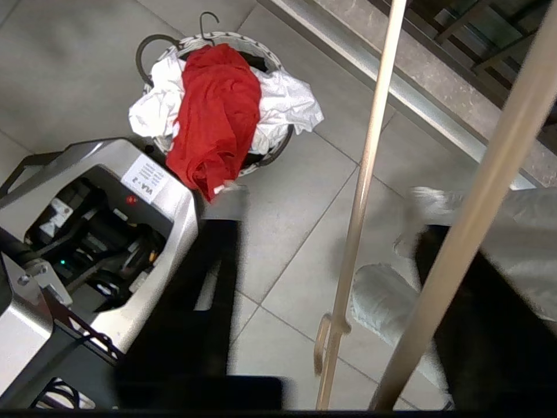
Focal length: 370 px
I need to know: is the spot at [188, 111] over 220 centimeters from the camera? No.
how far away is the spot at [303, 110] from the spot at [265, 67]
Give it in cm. About 18.2 centimeters.
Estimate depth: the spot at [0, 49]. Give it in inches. It's 51.3 inches away.
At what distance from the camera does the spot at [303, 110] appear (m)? 0.983 meters.
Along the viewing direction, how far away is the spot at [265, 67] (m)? That's 1.053 meters.
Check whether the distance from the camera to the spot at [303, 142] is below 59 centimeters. No.
